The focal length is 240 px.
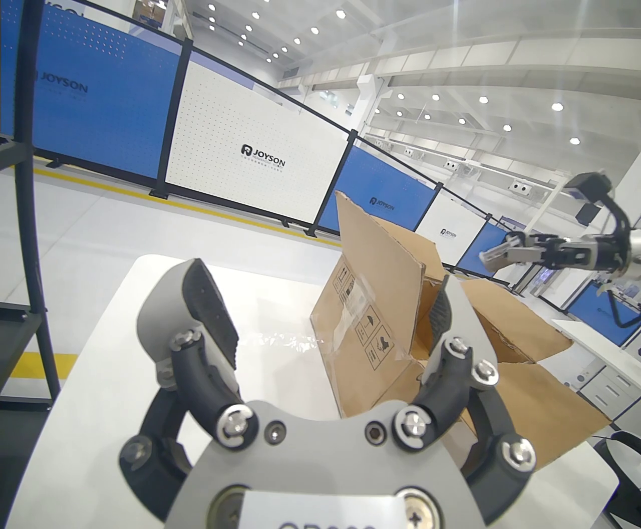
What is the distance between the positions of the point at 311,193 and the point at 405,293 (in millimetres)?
2425

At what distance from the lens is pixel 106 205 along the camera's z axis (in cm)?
153.2

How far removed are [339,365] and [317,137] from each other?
2.290 metres

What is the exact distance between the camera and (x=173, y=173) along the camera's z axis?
6.344ft

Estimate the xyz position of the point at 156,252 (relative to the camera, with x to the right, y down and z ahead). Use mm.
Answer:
(-1011, -73, 1382)

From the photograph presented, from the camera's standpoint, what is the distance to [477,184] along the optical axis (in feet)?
22.252

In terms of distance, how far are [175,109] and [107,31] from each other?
0.572 m

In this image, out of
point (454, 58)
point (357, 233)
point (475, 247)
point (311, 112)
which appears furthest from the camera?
point (454, 58)

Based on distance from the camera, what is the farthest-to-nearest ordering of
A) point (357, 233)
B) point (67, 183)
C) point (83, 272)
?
1. point (67, 183)
2. point (83, 272)
3. point (357, 233)

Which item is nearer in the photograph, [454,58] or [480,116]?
[454,58]

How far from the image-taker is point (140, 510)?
177mm

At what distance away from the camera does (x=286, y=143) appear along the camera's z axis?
214.4 centimetres

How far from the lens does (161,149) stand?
1.804m

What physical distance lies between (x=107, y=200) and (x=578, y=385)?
318.1 cm

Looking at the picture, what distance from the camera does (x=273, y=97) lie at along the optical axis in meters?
2.072

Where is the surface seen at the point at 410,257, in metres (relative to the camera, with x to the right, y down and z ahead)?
(0.070, -0.006, 0.201)

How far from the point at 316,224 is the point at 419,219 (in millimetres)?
1437

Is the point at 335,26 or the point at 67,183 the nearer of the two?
the point at 67,183

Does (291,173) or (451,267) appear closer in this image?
(291,173)

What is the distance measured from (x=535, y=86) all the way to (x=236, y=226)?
274.92 inches

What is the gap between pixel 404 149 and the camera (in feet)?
23.718

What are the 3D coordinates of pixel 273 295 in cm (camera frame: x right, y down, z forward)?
(-11.4, 6.5, 51.1)

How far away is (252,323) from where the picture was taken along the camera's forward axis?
1.367 feet
